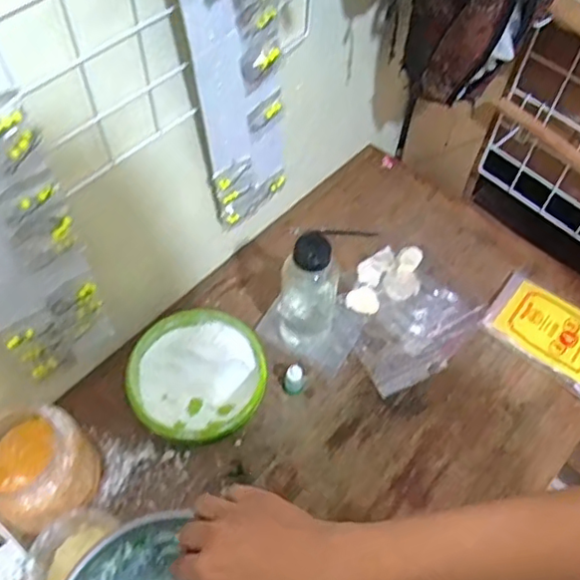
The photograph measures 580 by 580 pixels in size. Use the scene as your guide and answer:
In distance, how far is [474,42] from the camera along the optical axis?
63.0 cm

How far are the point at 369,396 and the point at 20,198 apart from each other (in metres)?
0.468

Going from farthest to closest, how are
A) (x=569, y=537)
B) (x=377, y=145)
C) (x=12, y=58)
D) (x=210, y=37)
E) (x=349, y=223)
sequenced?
(x=377, y=145) → (x=349, y=223) → (x=210, y=37) → (x=12, y=58) → (x=569, y=537)

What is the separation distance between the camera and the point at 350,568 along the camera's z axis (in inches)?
15.24

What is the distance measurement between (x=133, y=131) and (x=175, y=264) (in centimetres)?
22.3

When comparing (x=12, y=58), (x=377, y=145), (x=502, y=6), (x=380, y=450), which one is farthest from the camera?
(x=377, y=145)

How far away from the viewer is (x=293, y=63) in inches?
27.73

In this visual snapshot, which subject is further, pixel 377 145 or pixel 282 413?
pixel 377 145

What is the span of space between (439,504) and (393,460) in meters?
0.071

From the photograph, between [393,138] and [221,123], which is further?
[393,138]

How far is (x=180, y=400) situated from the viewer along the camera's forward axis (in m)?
0.733

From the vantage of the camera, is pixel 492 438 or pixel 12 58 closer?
pixel 12 58

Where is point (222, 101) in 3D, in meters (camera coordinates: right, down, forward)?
(-0.066, -0.184, 0.592)

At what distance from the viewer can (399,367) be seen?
30.37 inches

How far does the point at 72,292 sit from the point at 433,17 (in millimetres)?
502

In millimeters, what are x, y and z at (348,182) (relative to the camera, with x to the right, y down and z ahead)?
(89, -163, 925)

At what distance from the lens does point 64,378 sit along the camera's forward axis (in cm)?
66.0

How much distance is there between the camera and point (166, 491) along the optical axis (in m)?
0.682

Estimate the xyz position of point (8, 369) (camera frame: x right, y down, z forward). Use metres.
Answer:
(-0.286, 0.080, 0.617)

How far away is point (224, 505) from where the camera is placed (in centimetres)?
46.4

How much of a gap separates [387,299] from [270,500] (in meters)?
0.424

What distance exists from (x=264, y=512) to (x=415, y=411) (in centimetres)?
35.8

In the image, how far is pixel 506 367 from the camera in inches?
30.63
